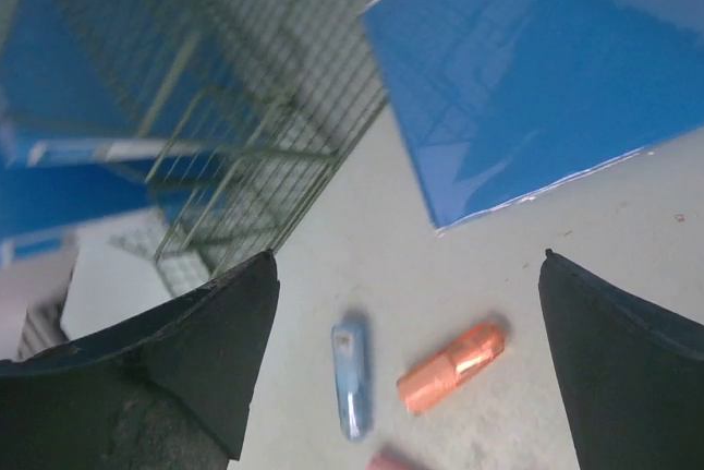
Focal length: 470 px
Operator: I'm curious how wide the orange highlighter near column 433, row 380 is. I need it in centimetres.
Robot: 2.3 cm
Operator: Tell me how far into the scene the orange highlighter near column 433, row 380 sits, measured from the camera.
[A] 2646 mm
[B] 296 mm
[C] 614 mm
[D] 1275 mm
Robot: B
